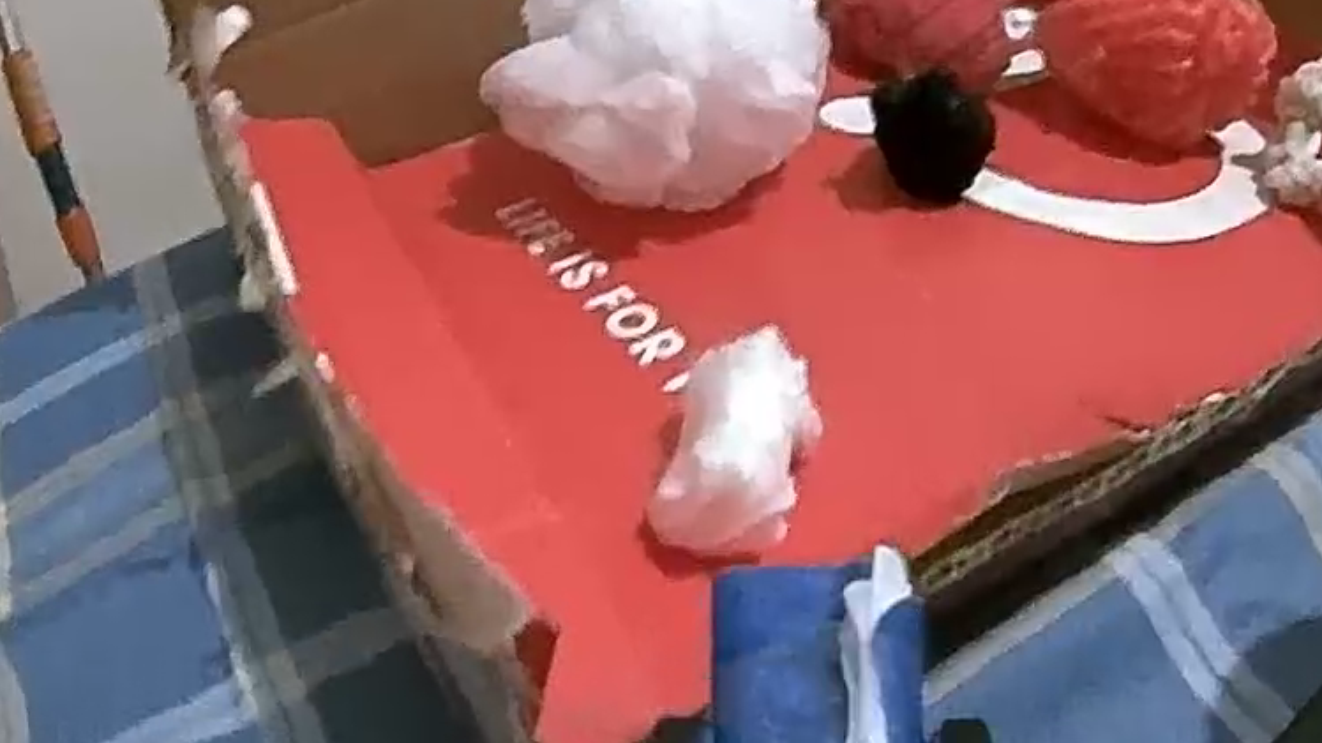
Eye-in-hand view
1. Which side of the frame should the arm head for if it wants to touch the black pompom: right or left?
Right
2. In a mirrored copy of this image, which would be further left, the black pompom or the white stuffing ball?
The black pompom
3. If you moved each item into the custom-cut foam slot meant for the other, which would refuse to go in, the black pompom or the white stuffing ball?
The white stuffing ball
